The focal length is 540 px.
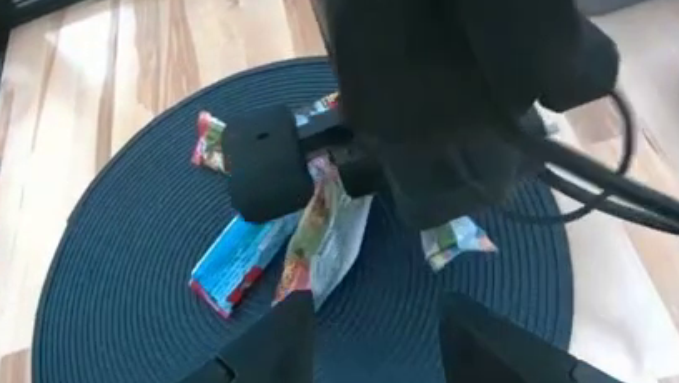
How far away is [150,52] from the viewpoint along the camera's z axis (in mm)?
530

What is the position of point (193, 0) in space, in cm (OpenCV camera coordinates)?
(-14.8, -19.3, 55.5)

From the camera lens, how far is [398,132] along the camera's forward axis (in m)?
0.15

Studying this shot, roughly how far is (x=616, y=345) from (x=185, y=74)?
406mm

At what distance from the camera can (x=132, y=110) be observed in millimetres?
493

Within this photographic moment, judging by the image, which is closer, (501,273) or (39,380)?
(501,273)

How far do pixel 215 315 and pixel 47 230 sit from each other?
18.8cm

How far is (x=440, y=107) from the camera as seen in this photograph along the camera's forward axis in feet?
0.49

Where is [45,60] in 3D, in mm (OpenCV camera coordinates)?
(-312, -138, 570)

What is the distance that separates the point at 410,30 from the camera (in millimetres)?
133

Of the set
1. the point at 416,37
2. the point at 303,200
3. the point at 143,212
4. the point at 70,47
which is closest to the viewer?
the point at 416,37

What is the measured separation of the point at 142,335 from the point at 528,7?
327 millimetres

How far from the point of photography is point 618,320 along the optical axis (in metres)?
0.30

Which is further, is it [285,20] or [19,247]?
[285,20]

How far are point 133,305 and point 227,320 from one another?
77 mm

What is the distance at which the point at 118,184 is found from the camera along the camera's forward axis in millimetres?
446

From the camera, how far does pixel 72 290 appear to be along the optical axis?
40.0 cm

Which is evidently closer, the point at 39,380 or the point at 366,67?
the point at 366,67

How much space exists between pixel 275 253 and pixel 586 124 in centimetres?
22.6

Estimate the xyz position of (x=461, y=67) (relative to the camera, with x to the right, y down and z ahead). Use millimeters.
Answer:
(32, -32, 143)

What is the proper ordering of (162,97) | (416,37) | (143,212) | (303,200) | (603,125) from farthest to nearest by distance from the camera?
(162,97)
(143,212)
(603,125)
(303,200)
(416,37)

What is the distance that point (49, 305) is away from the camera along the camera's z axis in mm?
399

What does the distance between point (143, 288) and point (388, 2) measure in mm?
320
